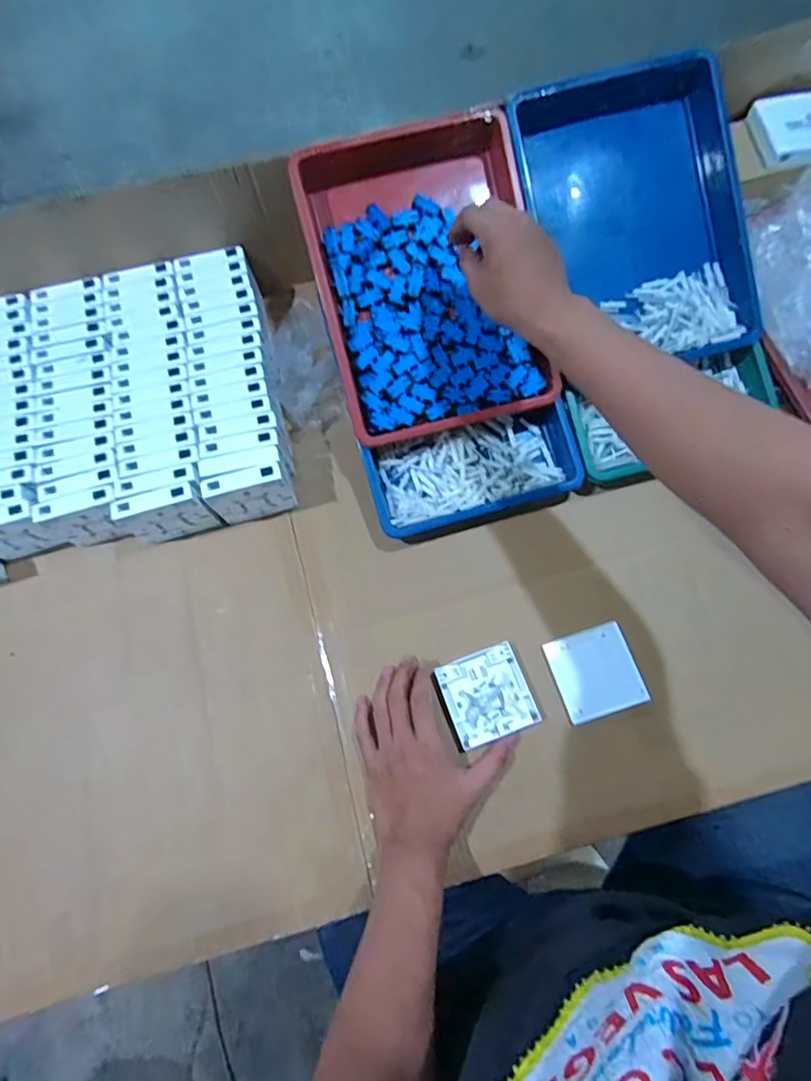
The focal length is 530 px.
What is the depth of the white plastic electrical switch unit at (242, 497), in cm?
60.1
